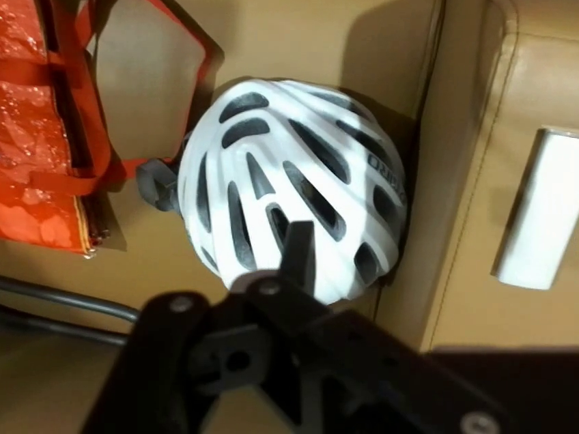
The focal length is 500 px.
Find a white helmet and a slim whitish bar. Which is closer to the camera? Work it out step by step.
White helmet: at (295, 182), depth ≈ 40.6 cm
Slim whitish bar: at (550, 208), depth ≈ 27.0 cm
Depths: 27.0 < 40.6
Closer to the camera: slim whitish bar
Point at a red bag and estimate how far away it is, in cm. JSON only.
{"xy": [8, 112], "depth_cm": 47.7}
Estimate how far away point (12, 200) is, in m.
0.516
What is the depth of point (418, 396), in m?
0.075
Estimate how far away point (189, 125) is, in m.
0.497
